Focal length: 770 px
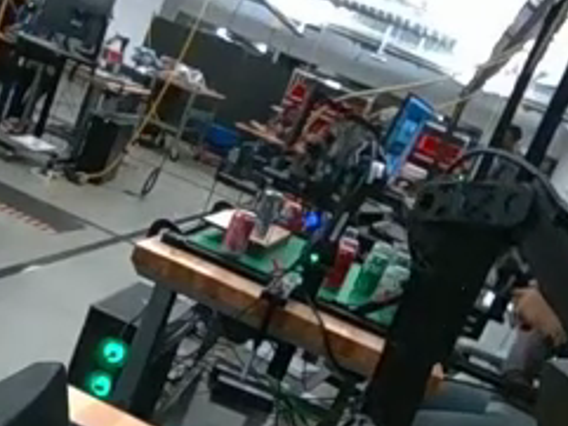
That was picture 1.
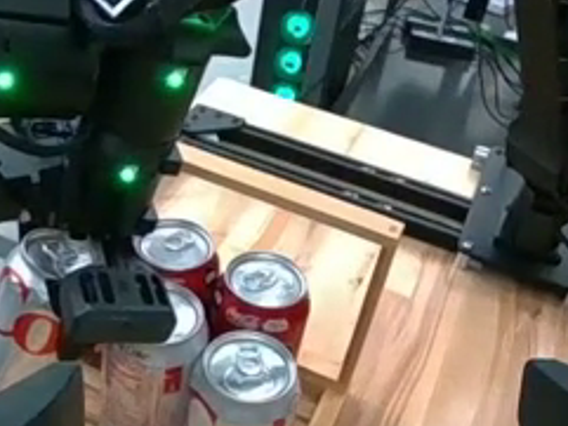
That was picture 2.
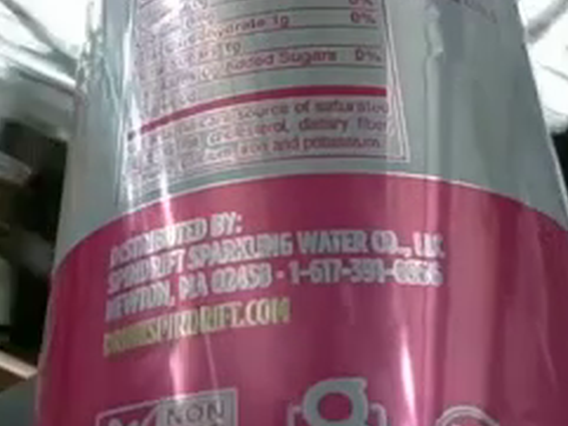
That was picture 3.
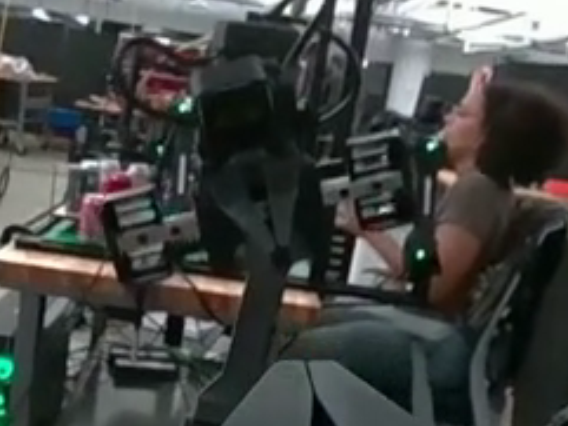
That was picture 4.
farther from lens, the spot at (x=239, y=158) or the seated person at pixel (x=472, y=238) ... The seated person at pixel (x=472, y=238).
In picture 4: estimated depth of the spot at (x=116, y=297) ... 1.73 m.
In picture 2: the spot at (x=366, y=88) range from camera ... 2.62 m.
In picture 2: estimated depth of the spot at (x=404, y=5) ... 2.73 m.
